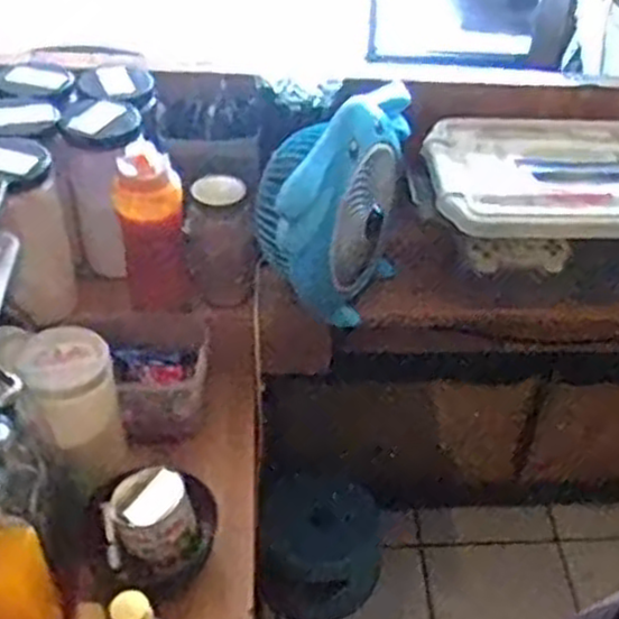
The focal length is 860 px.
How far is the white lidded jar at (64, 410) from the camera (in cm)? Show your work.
Edge pixels: (51, 327), (90, 493)
Real size ≈ 17.6 cm
Apparent size = √((90 − 51)² + (493 − 327)²) = 171 px
Distance = focal length × real size / apparent size = 860 × 17.6 / 171 = 88.5 cm
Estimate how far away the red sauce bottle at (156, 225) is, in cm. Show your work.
Edge pixels: (143, 139), (156, 311)
Real size ≈ 19.8 cm
Apparent size = √((156 − 143)² + (311 − 139)²) = 172 px
Distance = focal length × real size / apparent size = 860 × 19.8 / 172 = 99.0 cm
